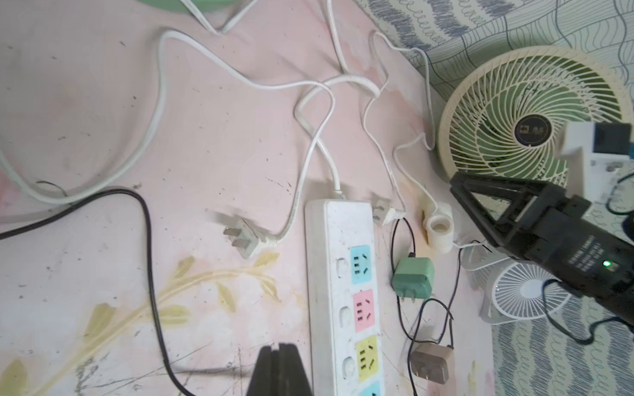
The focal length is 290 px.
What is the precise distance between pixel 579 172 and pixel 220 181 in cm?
34.4

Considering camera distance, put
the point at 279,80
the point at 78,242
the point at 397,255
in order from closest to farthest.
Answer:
the point at 78,242 < the point at 279,80 < the point at 397,255

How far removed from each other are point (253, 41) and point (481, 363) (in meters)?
0.652

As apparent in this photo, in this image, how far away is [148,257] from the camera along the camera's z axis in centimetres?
17.9

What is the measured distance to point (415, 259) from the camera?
1.322 ft

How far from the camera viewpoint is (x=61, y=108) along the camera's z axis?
154mm

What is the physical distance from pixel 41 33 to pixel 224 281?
189 mm

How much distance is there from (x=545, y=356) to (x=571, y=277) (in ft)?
1.646

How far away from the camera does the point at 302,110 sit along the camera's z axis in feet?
0.990

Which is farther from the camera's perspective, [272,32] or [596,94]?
[596,94]

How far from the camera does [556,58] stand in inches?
18.23

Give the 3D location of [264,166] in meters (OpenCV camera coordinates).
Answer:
(-0.049, -0.027, 0.258)

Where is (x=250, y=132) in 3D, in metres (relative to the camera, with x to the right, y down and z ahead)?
(-0.060, -0.054, 0.250)

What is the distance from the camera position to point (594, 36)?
19.14 inches

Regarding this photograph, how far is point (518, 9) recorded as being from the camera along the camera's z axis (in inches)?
17.39

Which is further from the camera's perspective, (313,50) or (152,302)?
(313,50)

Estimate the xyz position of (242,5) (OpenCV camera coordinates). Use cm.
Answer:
(-7.0, -16.6, 26.1)

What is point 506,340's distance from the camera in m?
0.711

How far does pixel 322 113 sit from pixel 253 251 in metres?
0.166

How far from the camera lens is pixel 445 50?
0.499 meters

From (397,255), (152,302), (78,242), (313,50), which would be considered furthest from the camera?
(397,255)

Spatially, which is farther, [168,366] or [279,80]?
[279,80]

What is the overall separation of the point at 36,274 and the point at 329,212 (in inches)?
8.57
